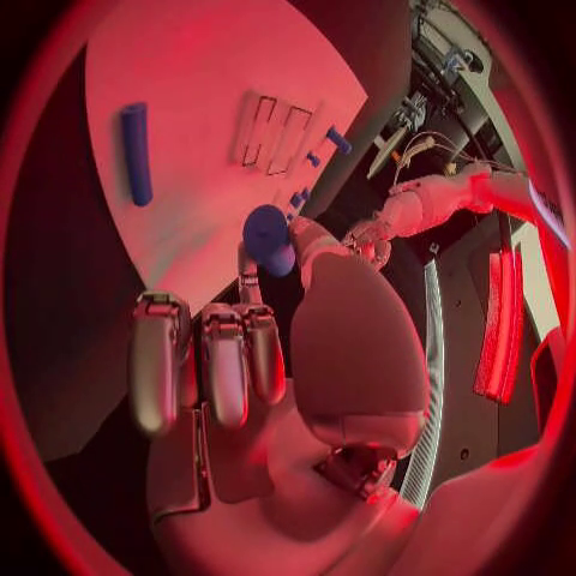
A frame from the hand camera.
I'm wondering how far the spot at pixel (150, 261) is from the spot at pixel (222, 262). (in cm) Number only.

14.6

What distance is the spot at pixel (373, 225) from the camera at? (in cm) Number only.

36.6

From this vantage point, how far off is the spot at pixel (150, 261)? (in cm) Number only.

13.0

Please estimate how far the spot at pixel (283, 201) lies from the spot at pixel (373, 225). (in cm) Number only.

24.2

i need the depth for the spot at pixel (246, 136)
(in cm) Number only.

11.5

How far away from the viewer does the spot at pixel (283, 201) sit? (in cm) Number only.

29.1

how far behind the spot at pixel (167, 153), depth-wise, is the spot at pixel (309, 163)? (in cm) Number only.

17.4

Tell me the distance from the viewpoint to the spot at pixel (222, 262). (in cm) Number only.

27.3

